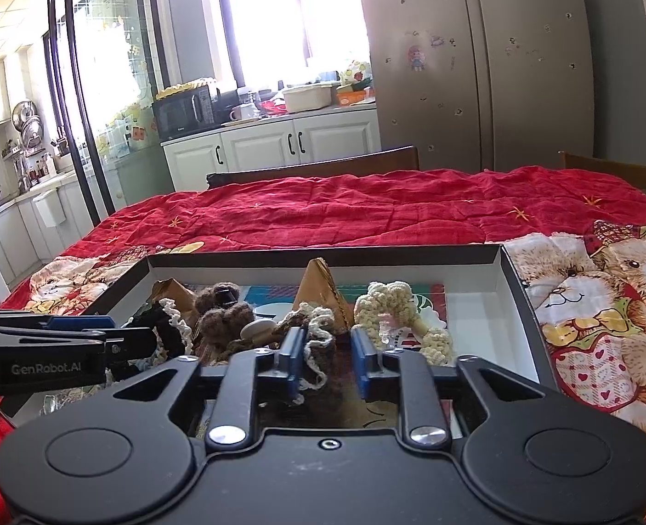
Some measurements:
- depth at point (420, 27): 99 cm.
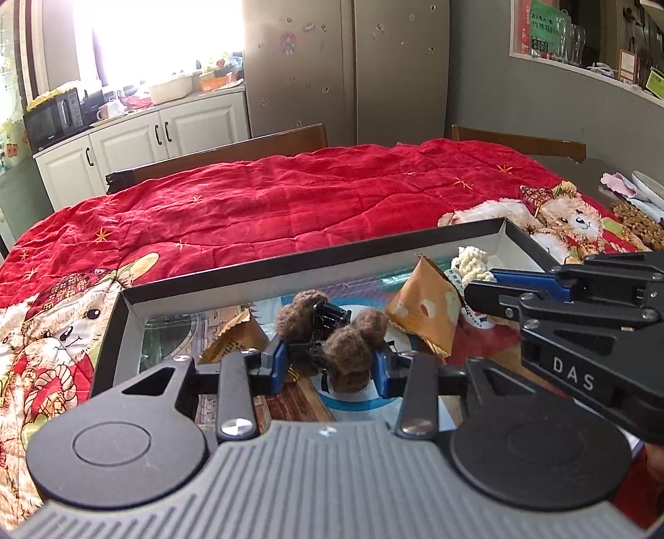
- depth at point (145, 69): 141 cm.
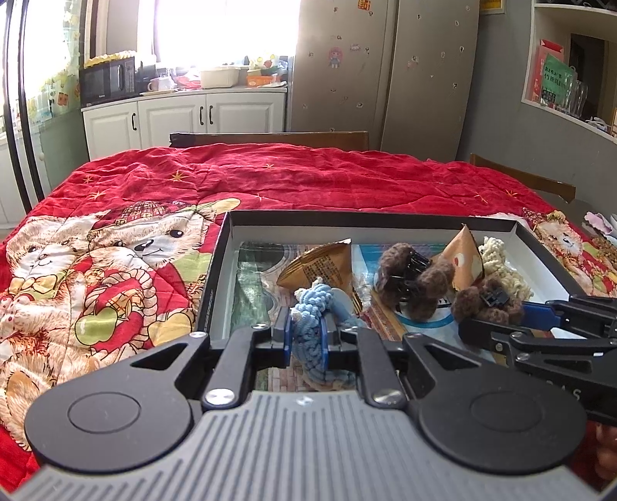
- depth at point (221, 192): 35 cm.
